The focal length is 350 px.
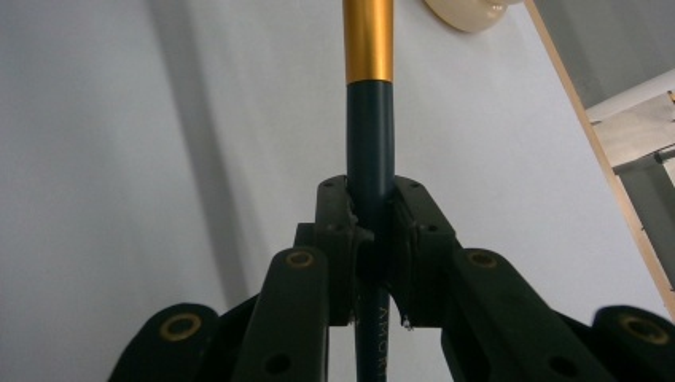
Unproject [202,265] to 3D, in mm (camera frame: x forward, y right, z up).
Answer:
(133, -52, -29)

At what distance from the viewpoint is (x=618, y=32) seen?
1.305 metres

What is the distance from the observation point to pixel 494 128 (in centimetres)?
27.5

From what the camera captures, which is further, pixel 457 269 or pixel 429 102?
pixel 429 102

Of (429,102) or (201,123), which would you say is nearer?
(201,123)

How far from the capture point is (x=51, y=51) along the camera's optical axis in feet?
0.423

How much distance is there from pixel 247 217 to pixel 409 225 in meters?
0.092

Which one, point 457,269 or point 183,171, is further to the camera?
point 183,171

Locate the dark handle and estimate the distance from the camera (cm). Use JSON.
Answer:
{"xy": [370, 136], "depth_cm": 8.0}

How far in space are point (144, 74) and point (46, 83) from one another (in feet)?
0.108

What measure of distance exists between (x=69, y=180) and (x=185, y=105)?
0.053m

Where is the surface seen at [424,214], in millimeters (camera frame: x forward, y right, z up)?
(77, 20, -5)

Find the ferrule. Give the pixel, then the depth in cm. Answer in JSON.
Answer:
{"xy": [368, 40], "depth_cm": 7.8}

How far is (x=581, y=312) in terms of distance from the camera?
0.844ft

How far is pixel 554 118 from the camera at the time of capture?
34.1 centimetres

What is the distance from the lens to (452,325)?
68 millimetres

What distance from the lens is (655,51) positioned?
1243 mm

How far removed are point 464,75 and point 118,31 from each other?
23.6 centimetres

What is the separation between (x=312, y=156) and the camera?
0.175m
